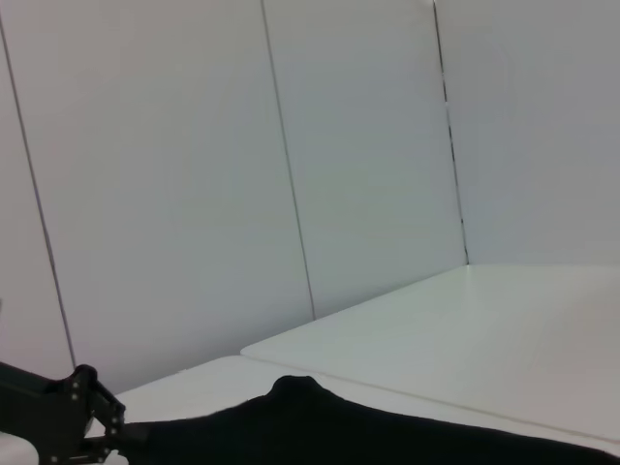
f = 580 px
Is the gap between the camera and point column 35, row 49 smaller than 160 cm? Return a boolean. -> true
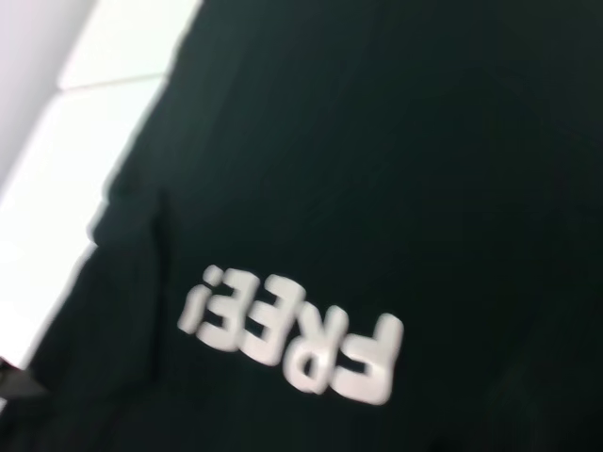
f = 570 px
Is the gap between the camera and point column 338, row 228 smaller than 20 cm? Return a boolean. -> false
